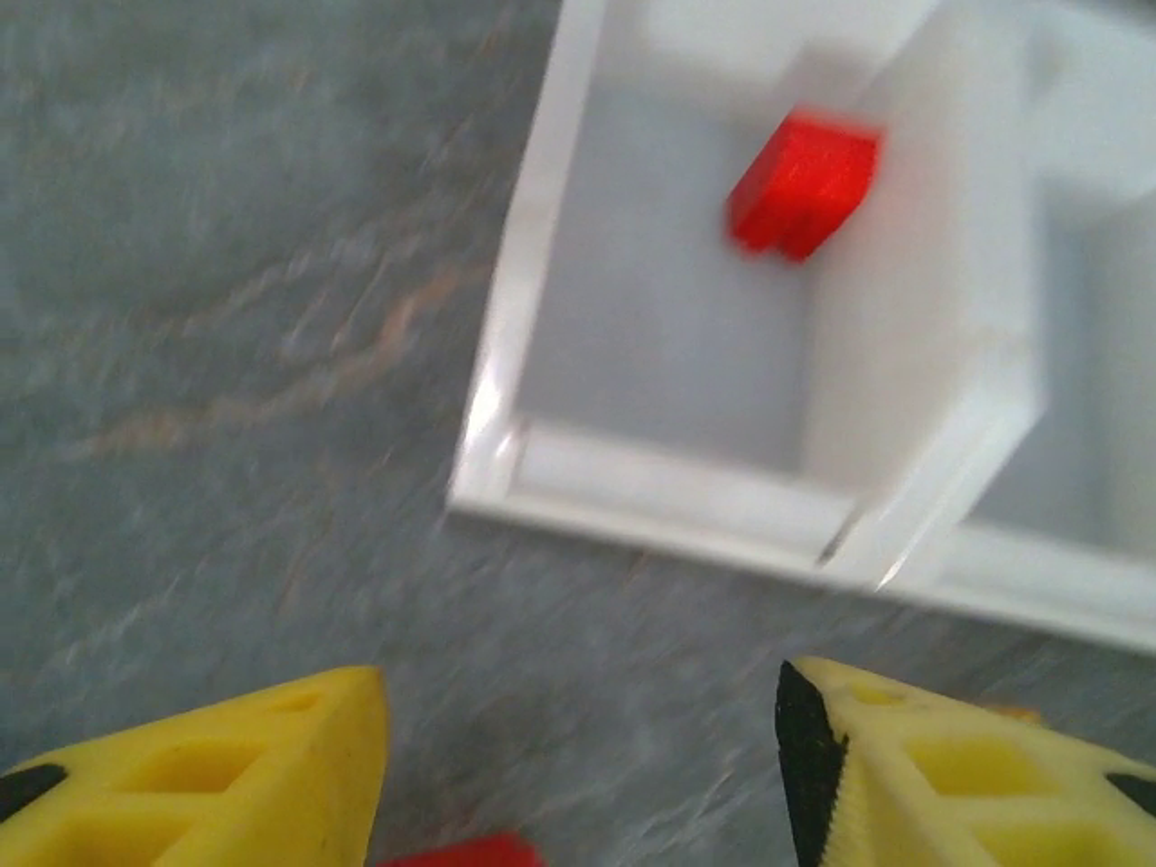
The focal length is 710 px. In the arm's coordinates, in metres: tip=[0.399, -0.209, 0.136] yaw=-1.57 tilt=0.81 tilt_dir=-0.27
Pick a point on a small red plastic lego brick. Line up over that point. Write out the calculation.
Small red plastic lego brick: pixel (813, 172)
Going straight down, the gripper lands at: (474, 683)
Error right in the picture ≈ 0.094 m
Error up in the picture ≈ 0.150 m
Picture right, in the arm's axes = (cos(yaw), sin(yaw)) = (cos(-1.57), sin(-1.57)) = (0.001, -1.000)
Picture up, in the arm's axes = (-sin(yaw), cos(yaw)) = (1.000, 0.001)
Move = error right × picture right + error up × picture up = 0.094 × (0.001, -1.000) + 0.150 × (1.000, 0.001) = (0.150, -0.094) m
New position = tip + move = (0.399, -0.209) + (0.150, -0.094) = (0.549, -0.303) m
Length of the move = √(0.150² + (-0.094)²) = 0.177 m
Lined up before moving (within 0.02 m)? 0.177 ≥ 0.02, so no
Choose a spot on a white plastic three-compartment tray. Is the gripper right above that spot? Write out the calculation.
White plastic three-compartment tray: pixel (913, 414)
Going straight down, the gripper lands at: (474, 683)
Error right in the picture ≈ 0.101 m
Error up in the picture ≈ 0.064 m
Picture right, in the arm's axes = (cos(yaw), sin(yaw)) = (cos(-1.57), sin(-1.57)) = (0.001, -1.000)
Picture up, in the arm's axes = (-sin(yaw), cos(yaw)) = (1.000, 0.001)
Move = error right × picture right + error up × picture up = 0.101 × (0.001, -1.000) + 0.064 × (1.000, 0.001) = (0.064, -0.101) m
New position = tip + move = (0.399, -0.209) + (0.064, -0.101) = (0.463, -0.310) m
Length of the move = √(0.064² + (-0.101)²) = 0.120 m
Lined up (within 0.02 m)? 0.120 ≥ 0.02, so no
